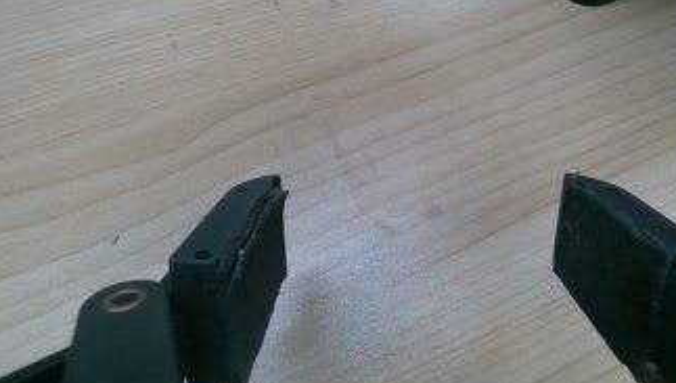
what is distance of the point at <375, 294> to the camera Looks like 13.3 cm.
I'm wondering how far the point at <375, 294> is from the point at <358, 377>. 2.3 cm
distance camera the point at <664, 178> Depth: 14.3 cm.
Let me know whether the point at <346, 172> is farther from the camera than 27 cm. no
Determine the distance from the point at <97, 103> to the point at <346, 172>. Roughly 9.2 cm.
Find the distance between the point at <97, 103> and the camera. I'd say 16.5 cm.
